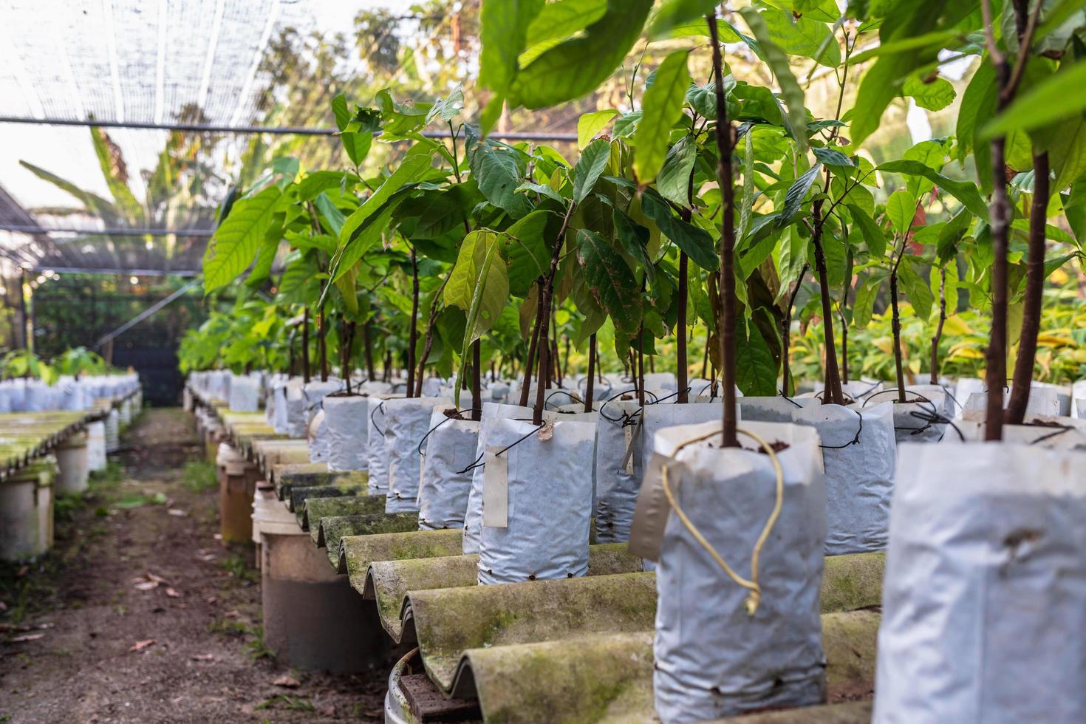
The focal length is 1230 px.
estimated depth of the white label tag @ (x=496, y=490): 1.4 metres.
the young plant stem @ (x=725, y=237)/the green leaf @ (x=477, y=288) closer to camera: The young plant stem.
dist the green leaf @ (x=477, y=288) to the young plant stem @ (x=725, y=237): 0.4 metres.
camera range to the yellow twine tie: 1.0 metres.
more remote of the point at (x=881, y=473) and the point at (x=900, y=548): The point at (x=881, y=473).
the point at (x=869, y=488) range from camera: 1.4 metres.
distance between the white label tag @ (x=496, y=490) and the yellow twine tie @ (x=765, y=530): 0.5 metres.
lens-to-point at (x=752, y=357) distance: 1.5 metres.
